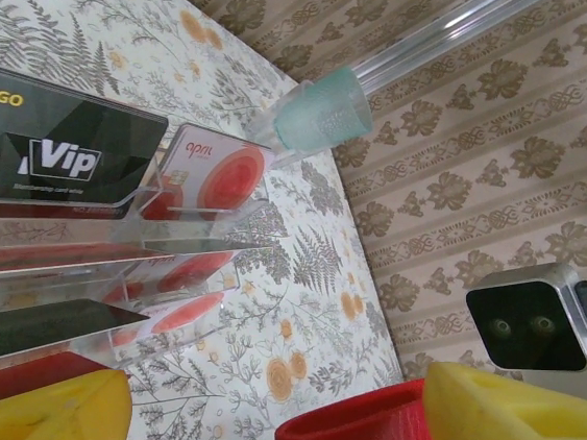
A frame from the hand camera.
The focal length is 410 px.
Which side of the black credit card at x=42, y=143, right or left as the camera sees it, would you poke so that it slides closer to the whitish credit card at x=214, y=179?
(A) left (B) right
(A) left
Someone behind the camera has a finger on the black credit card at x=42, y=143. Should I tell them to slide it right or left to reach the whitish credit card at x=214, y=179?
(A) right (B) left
(A) right
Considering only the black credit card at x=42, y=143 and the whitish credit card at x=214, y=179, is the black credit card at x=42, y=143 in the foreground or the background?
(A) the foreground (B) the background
(A) the foreground
